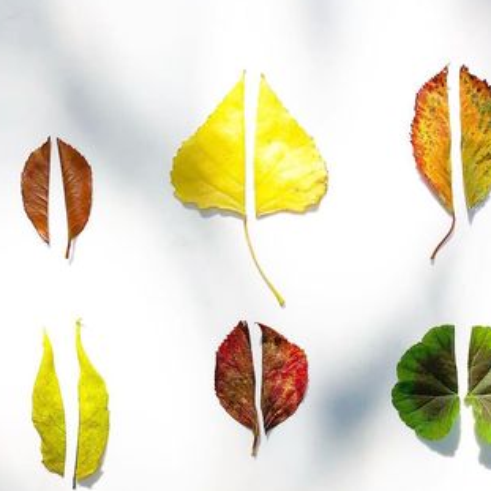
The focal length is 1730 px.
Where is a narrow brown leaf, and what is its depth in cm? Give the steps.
Pixel: (74, 190)
Opposite edges: (67, 142), (67, 258)
Size in pixels = 258 - 142 = 116 px
Physical size: about 5.0 cm
Depth = focal length * physical size / size in pixels = 1730 * 5.0 / 116 = 74.6 cm
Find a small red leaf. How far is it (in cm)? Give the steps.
Pixel: (237, 379)
Opposite edges: (231, 332), (253, 455)
Size in pixels = sqrt((253 - 231)^2 + (455 - 332)^2) = 125 px
Physical size: about 5.4 cm
Depth = focal length * physical size / size in pixels = 1730 * 5.4 / 125 = 74.7 cm
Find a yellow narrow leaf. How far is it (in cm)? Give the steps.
Pixel: (90, 414)
Opposite edges: (81, 322), (92, 474)
Size in pixels = sqrt((92 - 81)^2 + (474 - 322)^2) = 152 px
Physical size: about 6.6 cm
Depth = focal length * physical size / size in pixels = 1730 * 6.6 / 152 = 75.1 cm
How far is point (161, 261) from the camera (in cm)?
75.3
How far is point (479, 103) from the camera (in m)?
0.743
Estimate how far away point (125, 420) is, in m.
0.755
